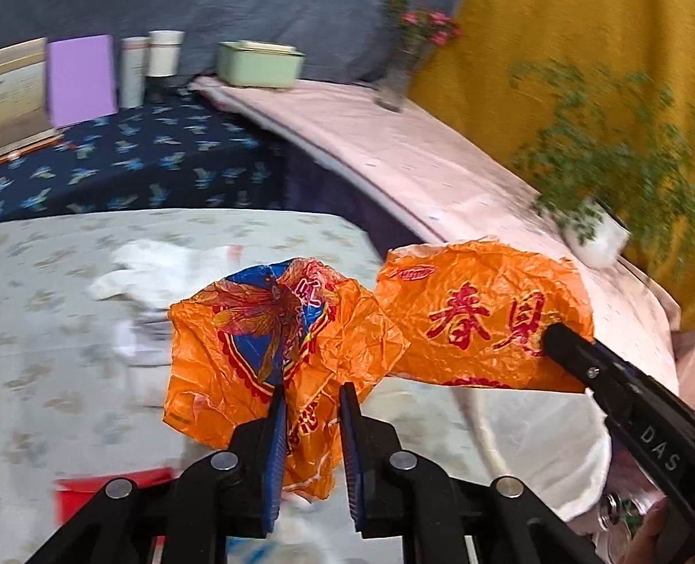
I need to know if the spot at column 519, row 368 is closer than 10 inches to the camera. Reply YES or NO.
YES
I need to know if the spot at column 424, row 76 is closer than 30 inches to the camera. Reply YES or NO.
NO
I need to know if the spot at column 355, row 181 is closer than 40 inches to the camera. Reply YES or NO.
YES
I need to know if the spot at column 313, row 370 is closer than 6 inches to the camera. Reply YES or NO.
YES
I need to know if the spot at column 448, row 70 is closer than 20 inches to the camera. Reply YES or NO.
NO
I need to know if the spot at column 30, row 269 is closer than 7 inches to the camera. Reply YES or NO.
NO
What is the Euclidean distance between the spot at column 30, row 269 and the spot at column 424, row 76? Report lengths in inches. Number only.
49.0
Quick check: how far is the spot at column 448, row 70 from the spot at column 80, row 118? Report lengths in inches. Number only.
43.3
